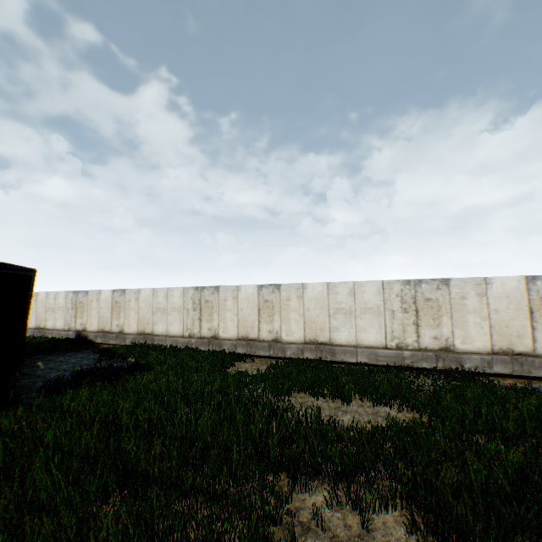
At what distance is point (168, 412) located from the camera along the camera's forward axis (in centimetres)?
685

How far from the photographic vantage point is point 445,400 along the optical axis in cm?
767

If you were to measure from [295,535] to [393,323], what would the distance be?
9613 millimetres

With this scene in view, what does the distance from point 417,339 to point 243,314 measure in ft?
27.0

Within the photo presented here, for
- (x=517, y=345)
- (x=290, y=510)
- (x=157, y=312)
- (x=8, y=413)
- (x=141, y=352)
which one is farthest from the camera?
(x=157, y=312)

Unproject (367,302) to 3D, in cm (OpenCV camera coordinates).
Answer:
(434, 142, 1213)

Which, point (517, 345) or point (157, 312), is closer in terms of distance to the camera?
point (517, 345)

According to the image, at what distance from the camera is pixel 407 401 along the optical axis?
7.93 m

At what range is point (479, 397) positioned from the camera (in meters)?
7.30

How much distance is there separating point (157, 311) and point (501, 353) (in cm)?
1704

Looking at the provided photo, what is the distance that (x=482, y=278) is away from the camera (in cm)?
1059

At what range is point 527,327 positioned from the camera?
9945mm

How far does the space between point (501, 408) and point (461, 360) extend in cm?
442

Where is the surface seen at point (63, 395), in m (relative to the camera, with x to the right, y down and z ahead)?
(-6.12, 3.69, 8.01)

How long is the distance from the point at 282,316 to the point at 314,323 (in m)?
1.66

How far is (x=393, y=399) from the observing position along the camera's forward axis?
26.9 feet

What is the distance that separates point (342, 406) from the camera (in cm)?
775

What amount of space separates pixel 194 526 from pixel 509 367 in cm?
1169

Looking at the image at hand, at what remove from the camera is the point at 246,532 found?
11.5ft

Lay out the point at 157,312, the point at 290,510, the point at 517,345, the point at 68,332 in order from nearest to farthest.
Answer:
the point at 290,510 → the point at 517,345 → the point at 157,312 → the point at 68,332

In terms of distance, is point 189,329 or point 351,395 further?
point 189,329

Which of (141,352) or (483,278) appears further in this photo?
(141,352)

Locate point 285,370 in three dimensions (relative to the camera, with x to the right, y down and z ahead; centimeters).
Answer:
(57, 385, 1049)
